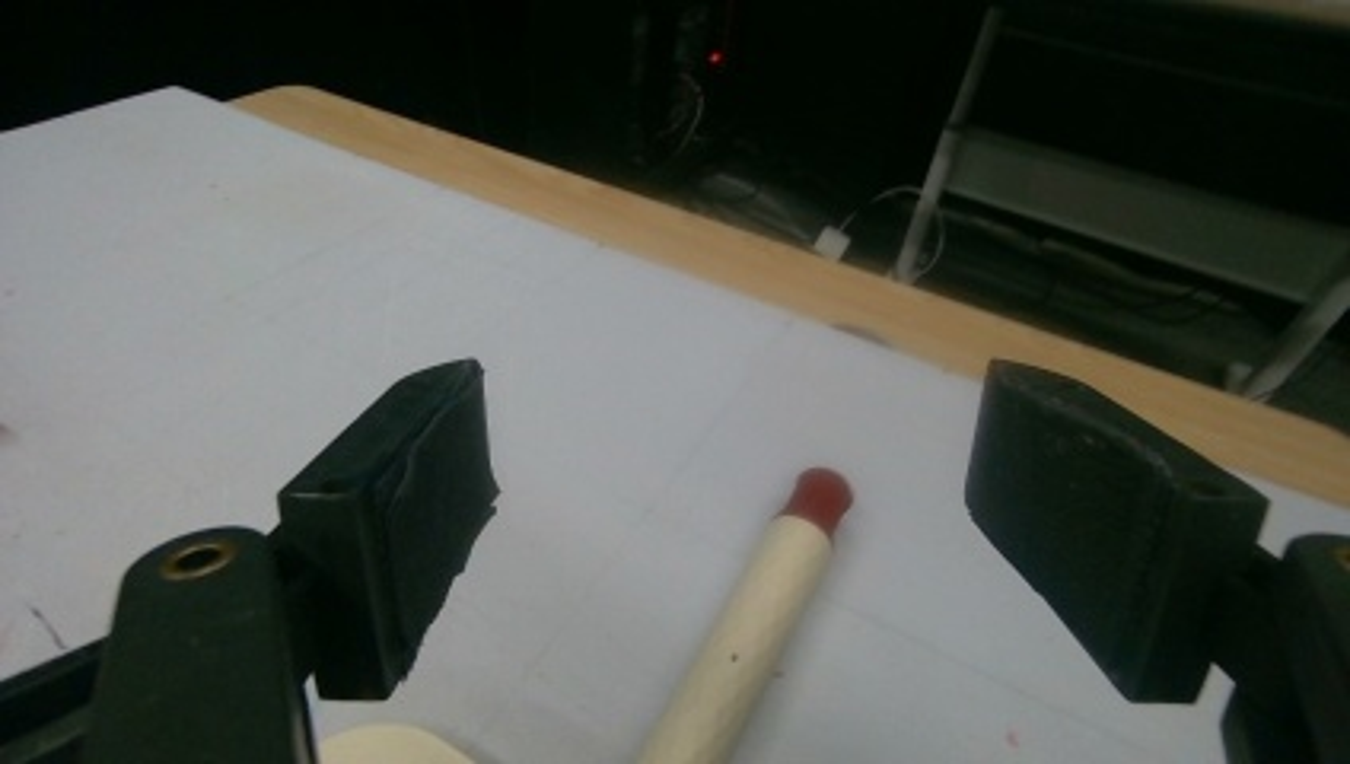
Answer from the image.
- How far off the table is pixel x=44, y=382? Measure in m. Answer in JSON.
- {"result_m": 0.000}
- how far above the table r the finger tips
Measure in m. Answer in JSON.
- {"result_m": 0.130}
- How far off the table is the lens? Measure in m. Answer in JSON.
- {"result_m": 0.208}
